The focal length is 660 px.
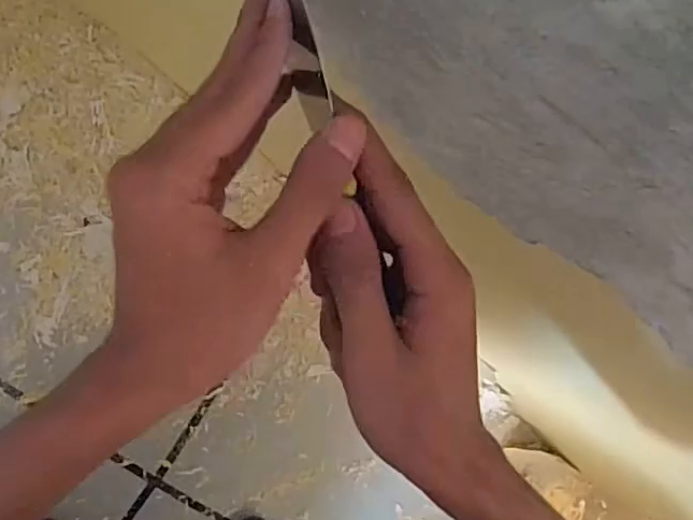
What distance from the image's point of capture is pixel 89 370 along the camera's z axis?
237mm

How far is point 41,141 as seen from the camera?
453mm

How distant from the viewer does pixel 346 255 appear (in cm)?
25.2

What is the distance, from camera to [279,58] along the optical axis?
229 millimetres

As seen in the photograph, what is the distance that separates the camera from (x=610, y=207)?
280mm

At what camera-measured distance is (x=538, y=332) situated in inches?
17.41

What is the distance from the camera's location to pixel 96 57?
458mm
